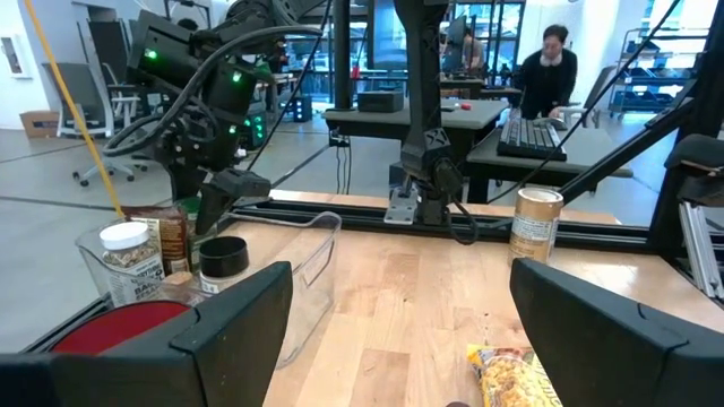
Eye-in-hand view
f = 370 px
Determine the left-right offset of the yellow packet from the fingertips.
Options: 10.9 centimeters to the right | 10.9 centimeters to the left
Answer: 10.9 centimeters to the right
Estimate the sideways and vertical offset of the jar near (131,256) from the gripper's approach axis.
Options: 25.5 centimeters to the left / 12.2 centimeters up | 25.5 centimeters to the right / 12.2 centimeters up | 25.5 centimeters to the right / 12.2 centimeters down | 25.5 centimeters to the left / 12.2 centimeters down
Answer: 25.5 centimeters to the left / 12.2 centimeters down
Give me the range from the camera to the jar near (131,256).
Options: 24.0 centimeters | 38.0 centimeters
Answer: 38.0 centimeters
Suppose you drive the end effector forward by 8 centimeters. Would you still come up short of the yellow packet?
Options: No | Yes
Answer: Yes
